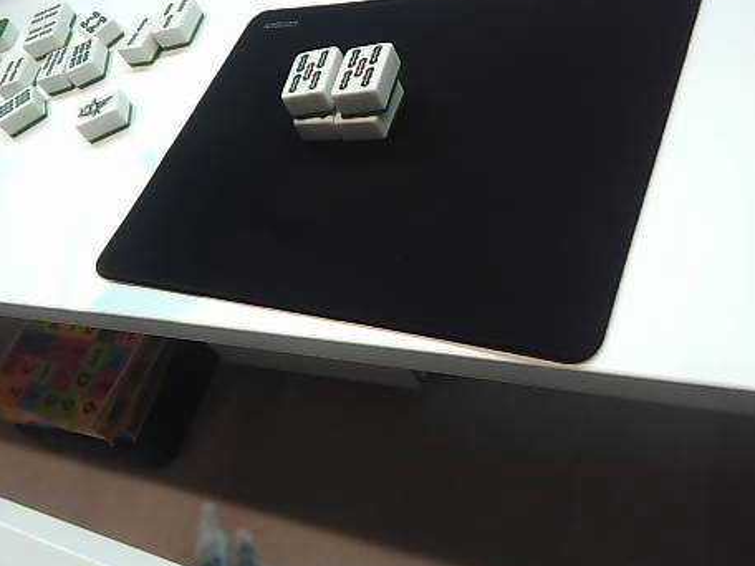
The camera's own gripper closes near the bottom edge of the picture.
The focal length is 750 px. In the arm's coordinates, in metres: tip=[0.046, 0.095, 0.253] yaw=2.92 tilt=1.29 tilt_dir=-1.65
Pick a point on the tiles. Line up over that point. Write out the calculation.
Tiles: pixel (340, 88)
Going straight down, the gripper lands: below the picture
Gap right in the picture: about -0.061 m
Gap up in the picture: about 0.367 m
Picture right, in the arm's axes = (cos(yaw), sin(yaw)) = (cos(2.92), sin(2.92)) = (-0.976, 0.220)
Picture up, in the arm's axes = (-sin(yaw), cos(yaw)) = (-0.220, -0.976)
Move = gap right * picture right + gap up * picture up = -0.061 * (-0.976, 0.220) + 0.367 * (-0.220, -0.976) = (-0.021, -0.372) m
New position = tip + move = (0.046, 0.095) + (-0.021, -0.372) = (0.025, -0.277) m
Distance to move = sqrt((-0.021)^2 + (-0.372)^2) = 0.373 m
Lined up before the move (within 0.02 m)? 0.373 >= 0.02, so no
